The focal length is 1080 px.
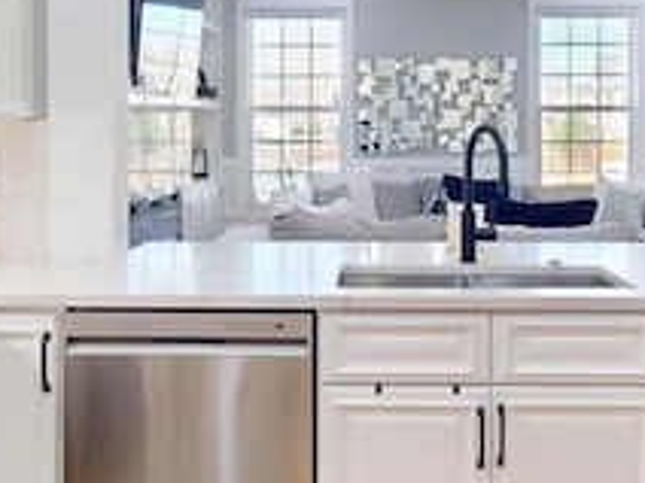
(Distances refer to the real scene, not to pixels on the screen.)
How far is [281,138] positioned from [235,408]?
21.4ft

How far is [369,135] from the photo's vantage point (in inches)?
351

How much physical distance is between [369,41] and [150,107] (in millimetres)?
3648

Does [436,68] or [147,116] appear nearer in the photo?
[147,116]

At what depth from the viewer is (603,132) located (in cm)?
899

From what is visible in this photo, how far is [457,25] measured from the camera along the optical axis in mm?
8918

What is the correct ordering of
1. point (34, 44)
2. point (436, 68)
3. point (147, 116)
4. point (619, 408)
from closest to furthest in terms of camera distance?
point (619, 408)
point (34, 44)
point (147, 116)
point (436, 68)

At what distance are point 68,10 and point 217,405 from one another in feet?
4.18

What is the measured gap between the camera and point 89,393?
103 inches

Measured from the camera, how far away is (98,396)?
261cm

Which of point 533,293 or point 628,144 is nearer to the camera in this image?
point 533,293

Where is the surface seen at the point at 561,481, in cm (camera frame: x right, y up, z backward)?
(56, -56, -257)

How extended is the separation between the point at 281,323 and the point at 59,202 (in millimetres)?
941

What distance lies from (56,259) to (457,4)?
6391mm

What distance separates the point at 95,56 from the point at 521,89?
6279 millimetres

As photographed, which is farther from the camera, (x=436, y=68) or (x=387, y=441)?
(x=436, y=68)

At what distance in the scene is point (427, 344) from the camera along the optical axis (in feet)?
8.42

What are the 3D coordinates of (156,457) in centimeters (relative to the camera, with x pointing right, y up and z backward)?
(-39, -50, -262)

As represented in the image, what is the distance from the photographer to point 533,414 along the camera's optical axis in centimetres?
256

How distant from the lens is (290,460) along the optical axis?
261 cm

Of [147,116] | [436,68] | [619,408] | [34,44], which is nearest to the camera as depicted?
[619,408]

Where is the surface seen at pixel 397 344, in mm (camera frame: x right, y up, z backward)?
(177, -239, -2572)

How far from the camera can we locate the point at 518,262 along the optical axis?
10.6ft
